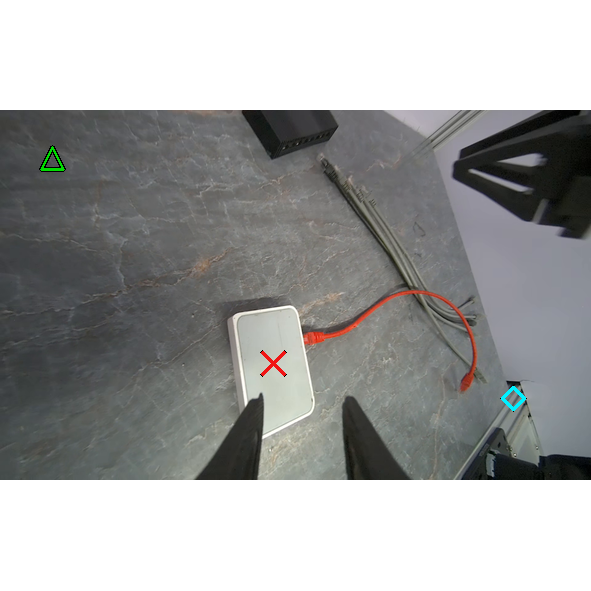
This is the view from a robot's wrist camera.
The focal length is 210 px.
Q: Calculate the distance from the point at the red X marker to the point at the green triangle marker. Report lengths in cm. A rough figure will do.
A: 24 centimeters.
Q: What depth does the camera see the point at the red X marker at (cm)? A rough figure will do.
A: 20 centimeters.
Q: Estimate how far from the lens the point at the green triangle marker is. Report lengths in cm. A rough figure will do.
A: 16 centimeters.
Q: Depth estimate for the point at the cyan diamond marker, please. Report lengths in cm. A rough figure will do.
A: 53 centimeters.
